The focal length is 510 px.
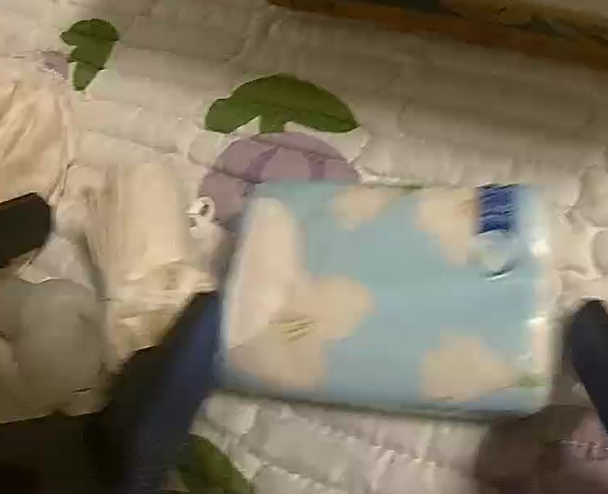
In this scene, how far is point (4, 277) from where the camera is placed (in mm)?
144

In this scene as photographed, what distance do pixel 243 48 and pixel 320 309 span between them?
0.376ft

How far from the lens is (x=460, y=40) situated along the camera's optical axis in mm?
147

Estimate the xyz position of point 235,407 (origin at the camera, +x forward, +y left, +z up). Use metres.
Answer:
(0.123, 0.018, -0.040)

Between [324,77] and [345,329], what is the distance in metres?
0.09

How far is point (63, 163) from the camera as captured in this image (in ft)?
0.56

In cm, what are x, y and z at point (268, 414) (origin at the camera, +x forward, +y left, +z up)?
(12.0, 1.0, -4.1)

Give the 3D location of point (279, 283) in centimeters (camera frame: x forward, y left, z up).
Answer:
(10.8, 0.5, -0.8)

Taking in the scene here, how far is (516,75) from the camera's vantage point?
0.14m

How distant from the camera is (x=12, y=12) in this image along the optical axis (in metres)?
0.22

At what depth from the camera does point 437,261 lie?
0.10 m

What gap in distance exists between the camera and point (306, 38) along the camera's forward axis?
0.17 meters

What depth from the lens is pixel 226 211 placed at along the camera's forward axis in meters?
0.14

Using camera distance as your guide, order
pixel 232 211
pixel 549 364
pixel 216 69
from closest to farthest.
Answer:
pixel 549 364
pixel 232 211
pixel 216 69

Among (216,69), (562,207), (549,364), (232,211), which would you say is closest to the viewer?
(549,364)

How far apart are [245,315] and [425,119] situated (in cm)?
8.0

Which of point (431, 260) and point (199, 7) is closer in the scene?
point (431, 260)

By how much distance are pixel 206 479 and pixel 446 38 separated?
0.15m

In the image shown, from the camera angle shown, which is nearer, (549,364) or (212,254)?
(549,364)

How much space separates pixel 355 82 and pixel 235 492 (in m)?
0.12

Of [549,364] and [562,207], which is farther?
[562,207]

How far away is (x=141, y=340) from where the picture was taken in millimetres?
111
